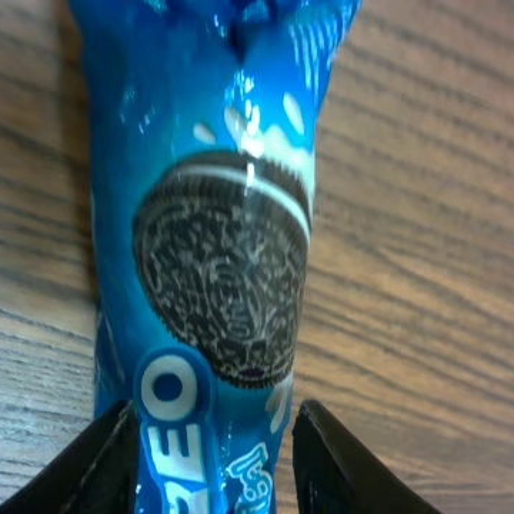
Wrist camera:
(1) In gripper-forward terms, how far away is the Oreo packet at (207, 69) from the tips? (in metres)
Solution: 0.012 m
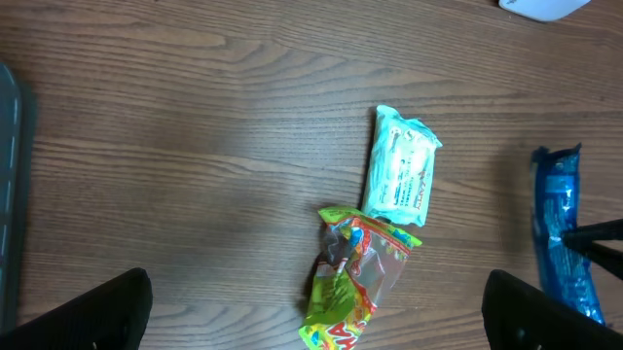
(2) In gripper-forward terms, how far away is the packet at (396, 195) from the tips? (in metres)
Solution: 0.226 m
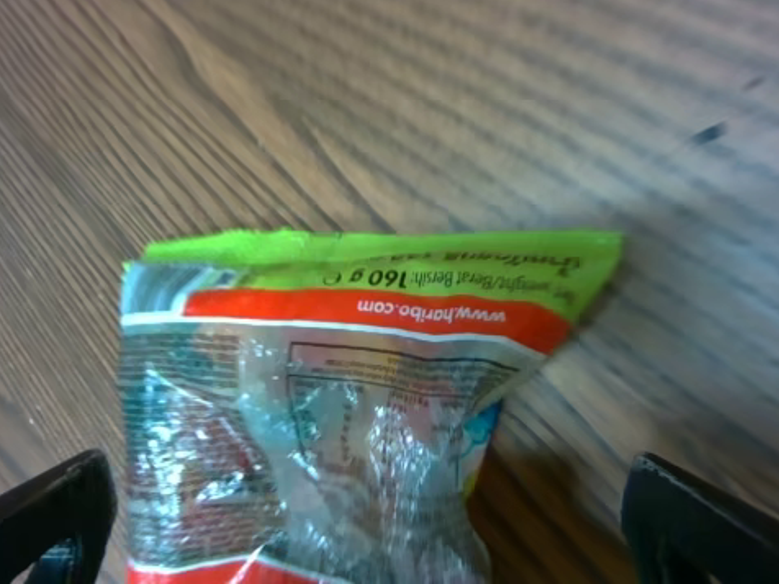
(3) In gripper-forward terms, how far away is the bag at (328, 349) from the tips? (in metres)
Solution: 0.025 m
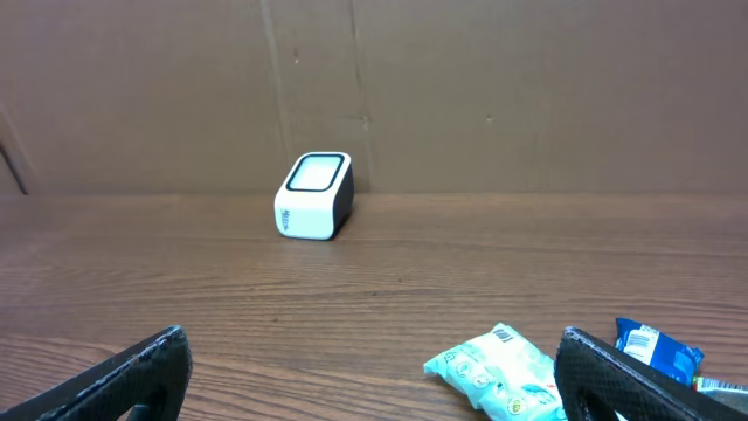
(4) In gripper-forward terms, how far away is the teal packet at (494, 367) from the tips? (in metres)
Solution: 0.122 m
